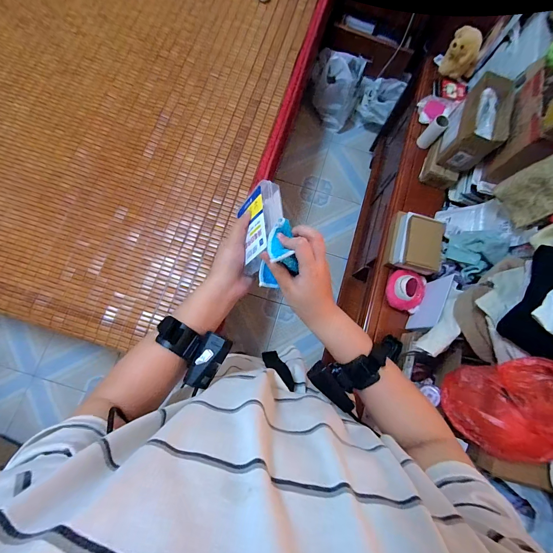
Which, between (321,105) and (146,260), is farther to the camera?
(321,105)

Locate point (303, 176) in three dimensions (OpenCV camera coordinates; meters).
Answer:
(0.144, -0.522, 1.569)

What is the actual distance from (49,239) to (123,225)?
21.6cm

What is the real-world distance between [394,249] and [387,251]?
0.097ft

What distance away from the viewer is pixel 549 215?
0.65 metres

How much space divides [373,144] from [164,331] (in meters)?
1.57

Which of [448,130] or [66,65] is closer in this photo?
[448,130]

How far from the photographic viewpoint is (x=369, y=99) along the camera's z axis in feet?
4.86

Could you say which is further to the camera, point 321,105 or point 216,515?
point 321,105

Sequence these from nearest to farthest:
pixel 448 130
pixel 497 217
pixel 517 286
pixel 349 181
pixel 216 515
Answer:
pixel 216 515
pixel 517 286
pixel 497 217
pixel 448 130
pixel 349 181

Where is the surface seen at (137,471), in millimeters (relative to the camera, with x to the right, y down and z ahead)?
(-90, 126, 194)

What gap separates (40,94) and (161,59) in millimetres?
423

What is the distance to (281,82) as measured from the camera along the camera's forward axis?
106.9 centimetres

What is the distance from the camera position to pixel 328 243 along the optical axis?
157.1 centimetres

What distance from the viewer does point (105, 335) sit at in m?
0.83

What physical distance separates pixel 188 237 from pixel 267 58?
73.8cm

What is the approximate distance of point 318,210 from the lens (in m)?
1.55

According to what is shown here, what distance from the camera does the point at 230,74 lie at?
1069 millimetres

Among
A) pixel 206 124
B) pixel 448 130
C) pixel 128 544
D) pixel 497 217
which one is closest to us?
pixel 128 544

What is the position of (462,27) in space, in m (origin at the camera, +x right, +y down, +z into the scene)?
(0.578, -0.775, 0.934)

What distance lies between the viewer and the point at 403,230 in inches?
32.40

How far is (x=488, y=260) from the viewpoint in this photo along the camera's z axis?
752mm

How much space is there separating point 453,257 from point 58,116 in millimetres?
1295
